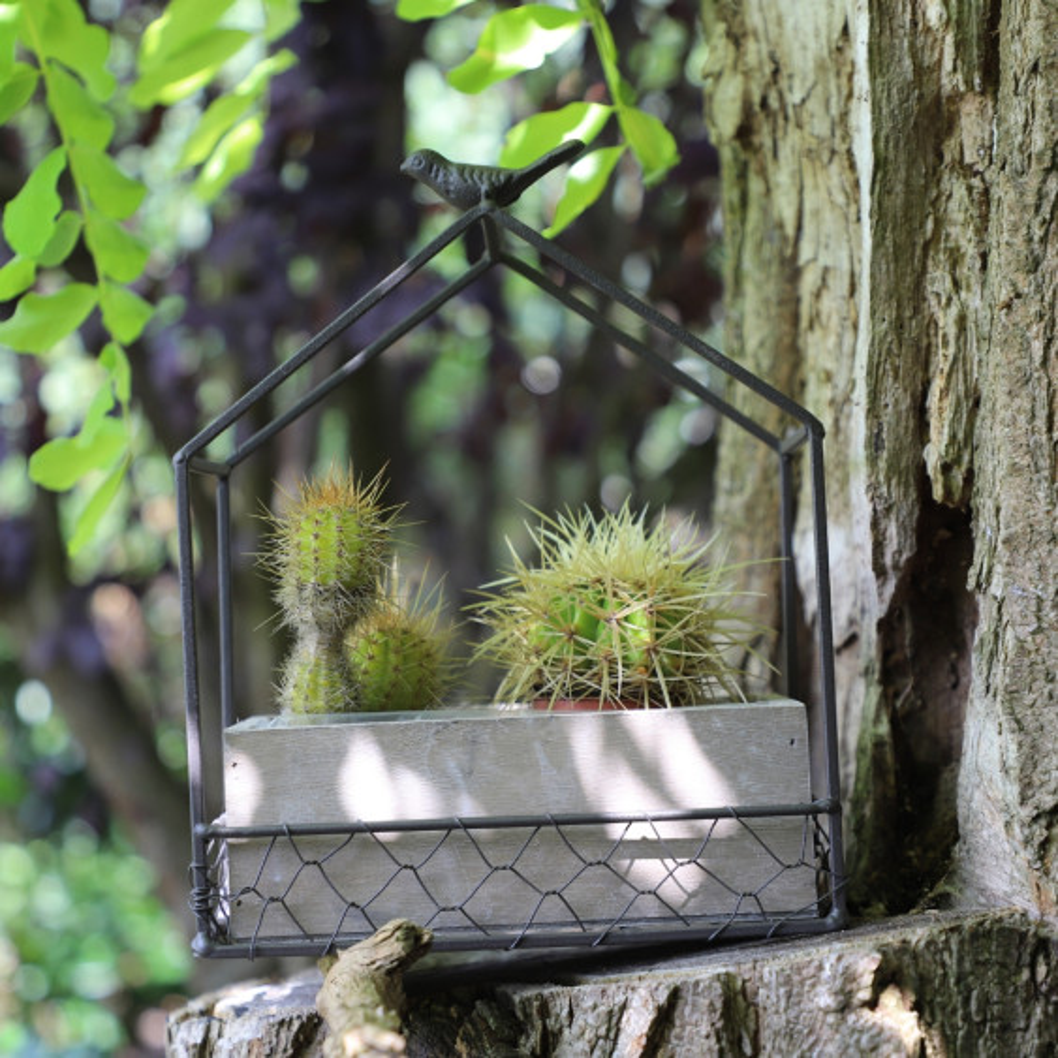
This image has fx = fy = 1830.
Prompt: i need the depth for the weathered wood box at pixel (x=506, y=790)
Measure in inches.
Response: 29.1

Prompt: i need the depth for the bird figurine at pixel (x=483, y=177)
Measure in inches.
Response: 29.1

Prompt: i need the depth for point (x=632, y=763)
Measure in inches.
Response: 29.1

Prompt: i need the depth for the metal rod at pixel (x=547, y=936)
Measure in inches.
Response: 29.0

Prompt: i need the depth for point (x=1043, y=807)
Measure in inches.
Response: 29.5

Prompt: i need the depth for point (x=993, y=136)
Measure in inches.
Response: 31.1

